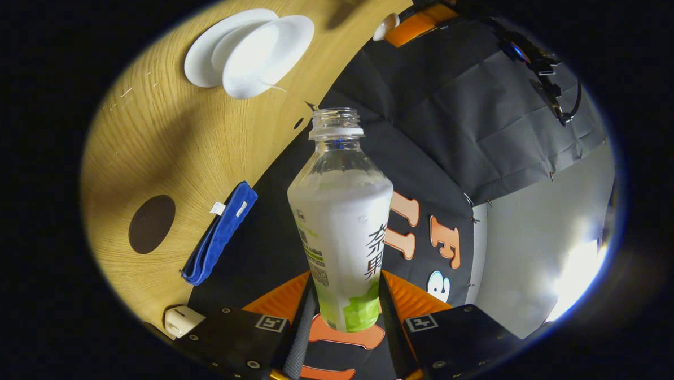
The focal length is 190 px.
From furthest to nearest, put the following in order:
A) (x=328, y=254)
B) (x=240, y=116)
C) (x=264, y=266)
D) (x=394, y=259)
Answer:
1. (x=394, y=259)
2. (x=264, y=266)
3. (x=240, y=116)
4. (x=328, y=254)

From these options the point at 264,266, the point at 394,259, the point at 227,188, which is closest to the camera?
the point at 227,188

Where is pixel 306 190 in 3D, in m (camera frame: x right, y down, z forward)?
(-0.014, 0.000, 0.084)

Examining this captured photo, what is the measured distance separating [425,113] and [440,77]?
0.28m

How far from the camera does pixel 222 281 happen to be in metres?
0.40

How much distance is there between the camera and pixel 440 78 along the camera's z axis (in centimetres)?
68.3

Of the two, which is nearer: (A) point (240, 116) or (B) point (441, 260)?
(A) point (240, 116)

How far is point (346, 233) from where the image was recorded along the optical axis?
3.29 inches

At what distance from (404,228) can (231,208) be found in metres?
0.64

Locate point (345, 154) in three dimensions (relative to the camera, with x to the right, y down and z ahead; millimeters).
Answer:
(4, -21, 95)

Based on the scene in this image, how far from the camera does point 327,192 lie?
0.08 meters

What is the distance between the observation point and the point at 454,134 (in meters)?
0.85

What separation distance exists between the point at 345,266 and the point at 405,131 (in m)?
0.99

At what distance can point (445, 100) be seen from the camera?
2.451ft

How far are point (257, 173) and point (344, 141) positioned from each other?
0.51 meters

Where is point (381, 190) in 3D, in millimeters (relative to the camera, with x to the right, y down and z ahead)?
(21, 0, 84)

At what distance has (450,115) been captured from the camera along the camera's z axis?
2.583ft

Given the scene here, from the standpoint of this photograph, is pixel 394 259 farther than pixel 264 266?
Yes

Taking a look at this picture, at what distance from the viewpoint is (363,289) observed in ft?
0.34

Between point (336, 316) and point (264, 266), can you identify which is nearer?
point (336, 316)

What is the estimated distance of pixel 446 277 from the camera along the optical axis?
74.4cm

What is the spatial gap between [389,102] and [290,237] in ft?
2.67

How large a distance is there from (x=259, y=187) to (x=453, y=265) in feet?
3.52
